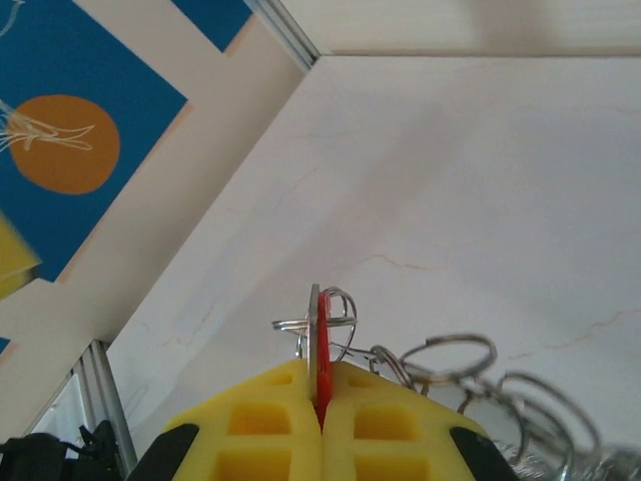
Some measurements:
### Depth-wise, the surface at x=203, y=377 or the red key tag seen at x=318, y=342: which comes first?
The red key tag seen at x=318, y=342.

### I'm trying to figure out if the surface at x=375, y=258 or the surface at x=294, y=395 is closer to the camera. Which?
The surface at x=294, y=395.

### The surface at x=115, y=123 — depth?
671 mm.

### What's the camera's distance to the surface at x=495, y=463?
55 mm.

### From where this photo was taken, how far away is the surface at x=59, y=227?
676 mm.

### How far from the camera would you say the surface at x=441, y=117 is?
500 mm.

